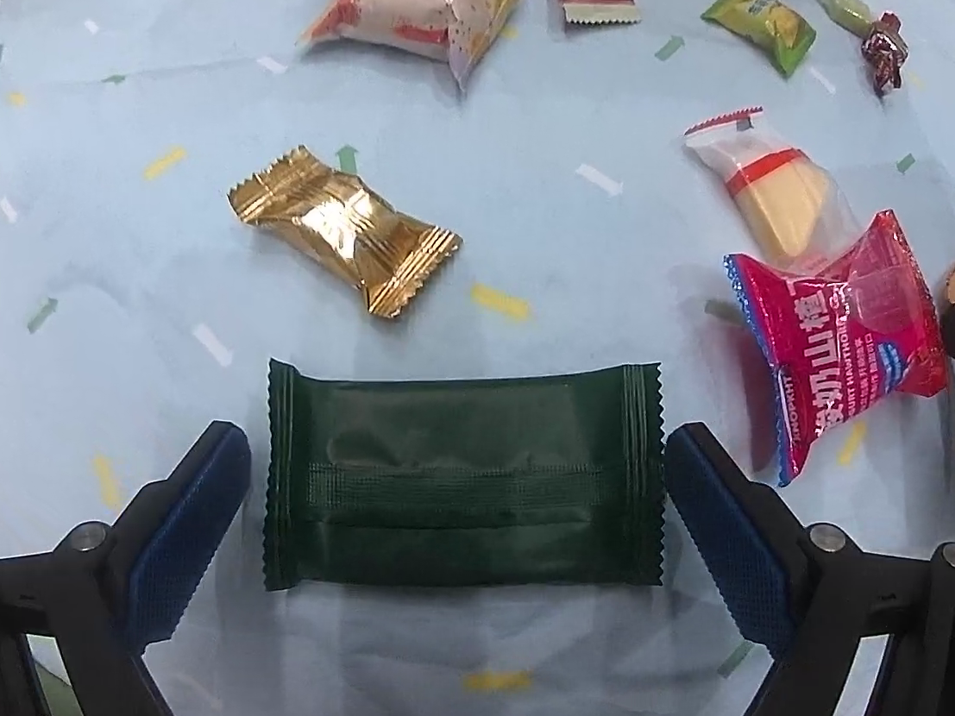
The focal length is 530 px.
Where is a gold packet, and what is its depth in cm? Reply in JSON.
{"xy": [346, 229], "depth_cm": 13.1}
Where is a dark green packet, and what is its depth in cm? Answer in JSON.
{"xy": [463, 474], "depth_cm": 11.3}
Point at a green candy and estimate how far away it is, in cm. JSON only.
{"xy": [762, 30], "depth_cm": 15.9}
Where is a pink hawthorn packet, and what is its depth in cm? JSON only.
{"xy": [838, 336], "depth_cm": 10.2}
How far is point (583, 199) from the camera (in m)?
0.143
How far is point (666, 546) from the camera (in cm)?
11.0
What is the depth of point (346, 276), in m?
0.130
